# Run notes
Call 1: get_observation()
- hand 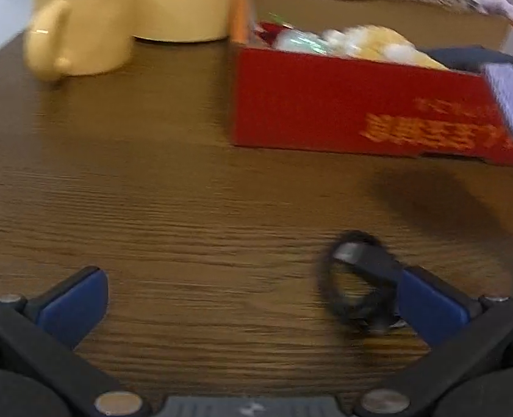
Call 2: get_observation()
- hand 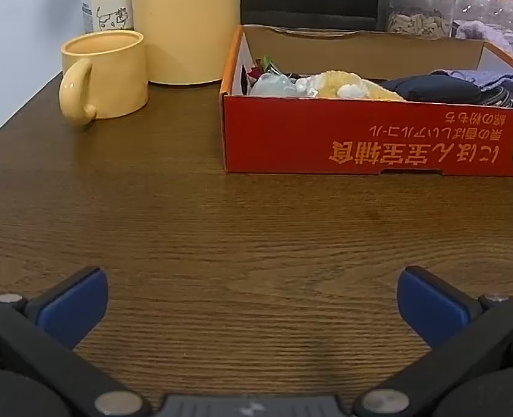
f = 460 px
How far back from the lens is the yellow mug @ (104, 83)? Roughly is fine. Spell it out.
seventeen inches
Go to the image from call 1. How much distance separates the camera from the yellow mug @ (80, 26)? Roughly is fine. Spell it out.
thirteen inches
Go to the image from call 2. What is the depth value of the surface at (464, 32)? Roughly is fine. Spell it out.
twenty-two inches
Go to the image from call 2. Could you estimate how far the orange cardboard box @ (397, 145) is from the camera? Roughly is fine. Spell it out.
fourteen inches
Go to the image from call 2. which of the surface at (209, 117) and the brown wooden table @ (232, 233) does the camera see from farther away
the surface at (209, 117)
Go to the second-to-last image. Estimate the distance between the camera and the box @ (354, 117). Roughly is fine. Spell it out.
eleven inches
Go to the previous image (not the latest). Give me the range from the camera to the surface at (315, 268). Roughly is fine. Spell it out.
nine inches
